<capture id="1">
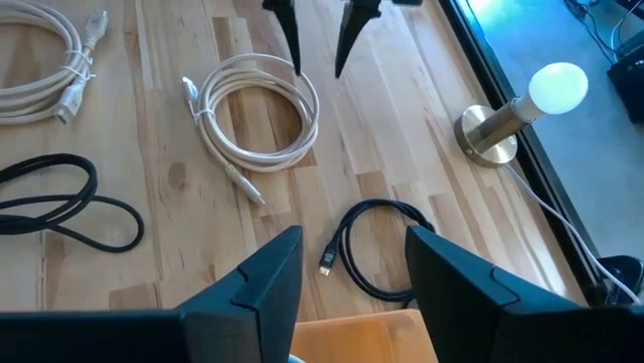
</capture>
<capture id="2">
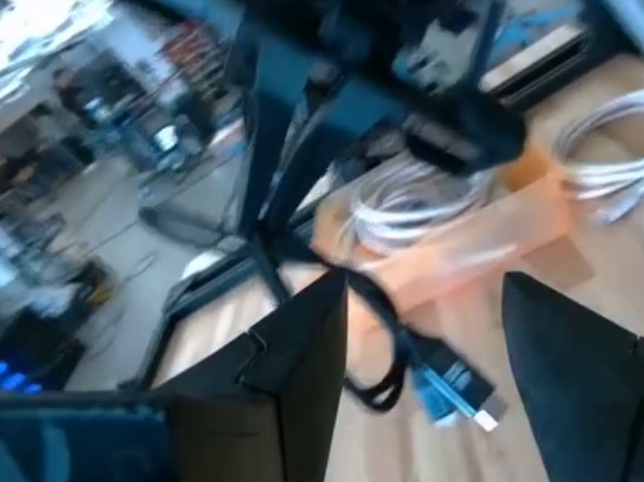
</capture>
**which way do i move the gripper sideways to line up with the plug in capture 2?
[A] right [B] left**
A

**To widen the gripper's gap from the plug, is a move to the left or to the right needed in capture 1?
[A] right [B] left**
A

